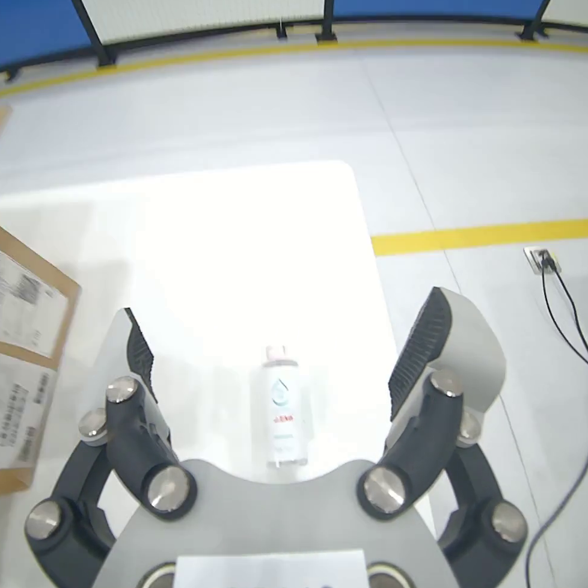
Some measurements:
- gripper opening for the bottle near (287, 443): 3.2 centimetres.
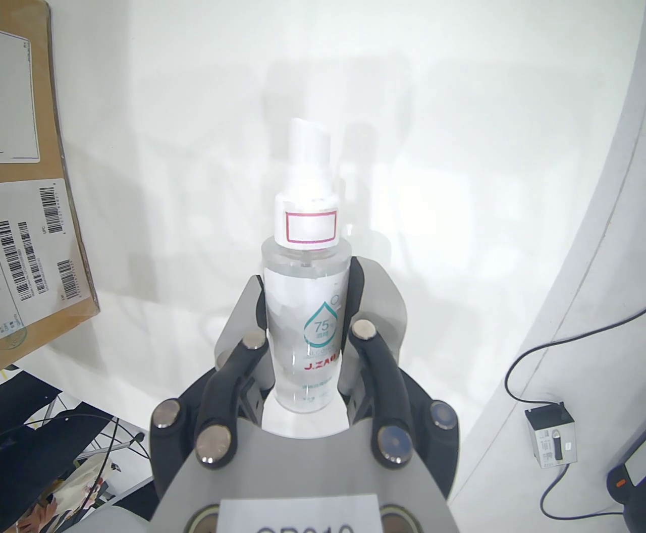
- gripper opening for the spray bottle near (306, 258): 3.4 centimetres.
